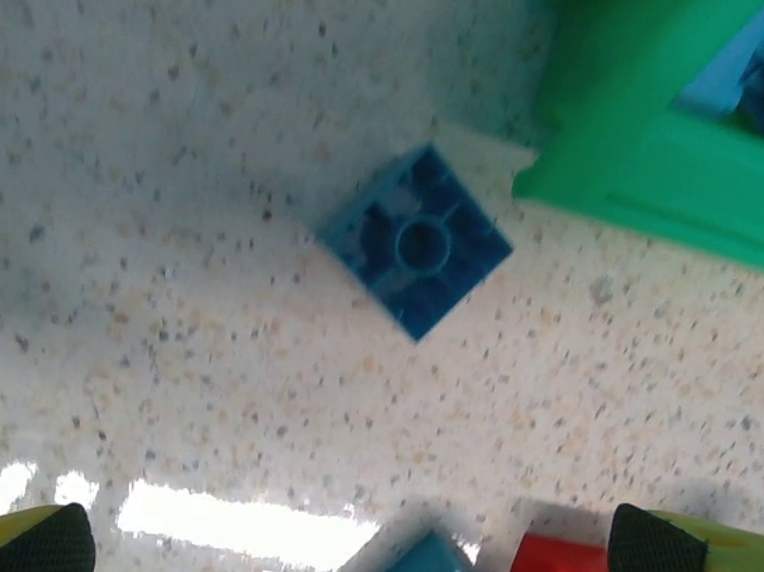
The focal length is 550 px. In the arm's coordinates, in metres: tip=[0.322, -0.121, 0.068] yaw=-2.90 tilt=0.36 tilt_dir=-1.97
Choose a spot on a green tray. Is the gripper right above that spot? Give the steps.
Green tray: at (624, 168)
Spot straight below the gripper: (305, 423)
Offset right in the picture ≈ 0.060 m
Offset up in the picture ≈ 0.064 m
Picture right, in the arm's axes = (cos(yaw), sin(yaw)) = (cos(-2.90), sin(-2.90)) = (-0.971, -0.239)
Picture up, in the arm's axes = (-sin(yaw), cos(yaw)) = (0.239, -0.971)
Move = offset right * picture right + offset up * picture up = 0.060 * (-0.971, -0.239) + 0.064 * (0.239, -0.971) = (-0.043, -0.076) m
Goal = tip + move = (0.322, -0.121) + (-0.043, -0.076) = (0.279, -0.197) m
Length of the move = sqrt((-0.043)^2 + (-0.076)^2) = 0.087 m
Lined up (within 0.02 m)? 0.087 >= 0.02, so no
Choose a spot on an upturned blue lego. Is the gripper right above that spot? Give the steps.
Upturned blue lego: at (414, 243)
Spot straight below the gripper: (305, 423)
Offset right in the picture ≈ 0.023 m
Offset up in the picture ≈ 0.049 m
Picture right, in the arm's axes = (cos(yaw), sin(yaw)) = (cos(-2.90), sin(-2.90)) = (-0.971, -0.239)
Picture up, in the arm's axes = (-sin(yaw), cos(yaw)) = (0.239, -0.971)
Move = offset right * picture right + offset up * picture up = 0.023 * (-0.971, -0.239) + 0.049 * (0.239, -0.971) = (-0.011, -0.053) m
Goal = tip + move = (0.322, -0.121) + (-0.011, -0.053) = (0.311, -0.174) m
Length of the move = sqrt((-0.011)^2 + (-0.053)^2) = 0.054 m
Lined up (within 0.02 m)? 0.054 >= 0.02, so no
